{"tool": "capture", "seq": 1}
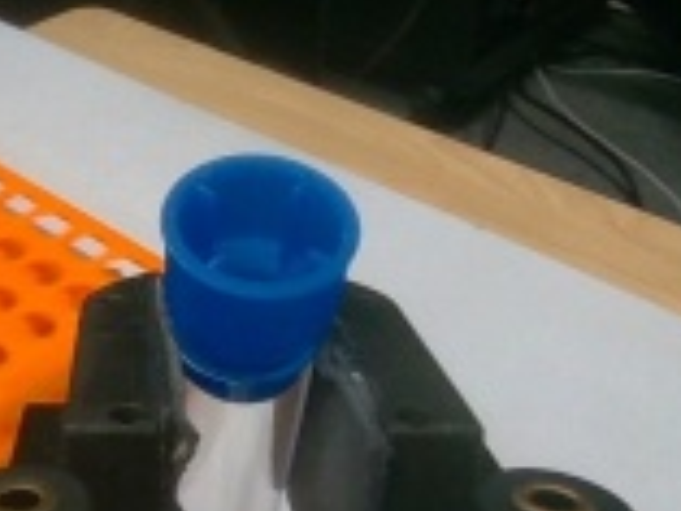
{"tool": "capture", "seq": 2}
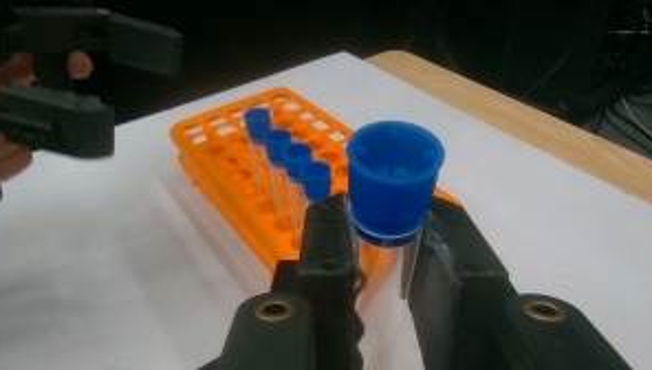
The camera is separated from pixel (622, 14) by 161.8 centimeters.
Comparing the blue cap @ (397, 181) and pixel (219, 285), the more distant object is pixel (219, 285).
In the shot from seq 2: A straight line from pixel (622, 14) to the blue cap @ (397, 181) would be 192.5 centimeters long.
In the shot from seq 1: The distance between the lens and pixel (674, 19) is 189.6 centimeters.
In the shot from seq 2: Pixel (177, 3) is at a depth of 109.1 centimeters.
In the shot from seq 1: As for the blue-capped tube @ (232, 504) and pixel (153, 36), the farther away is pixel (153, 36).
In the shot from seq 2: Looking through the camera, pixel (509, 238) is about 36.2 centimeters away.
